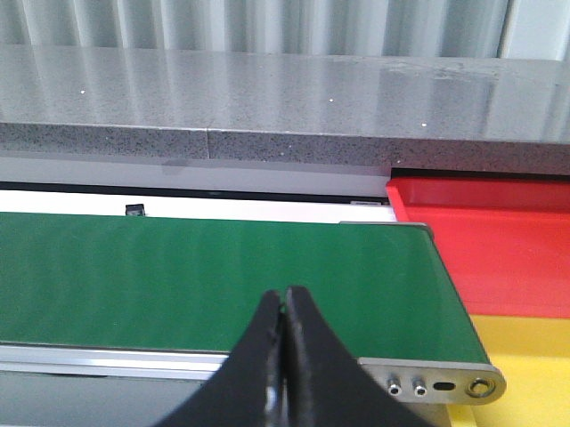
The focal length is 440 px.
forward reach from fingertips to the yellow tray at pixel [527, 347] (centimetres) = 18
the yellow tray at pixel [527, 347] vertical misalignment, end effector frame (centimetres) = 15 down
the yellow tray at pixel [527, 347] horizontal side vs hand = right
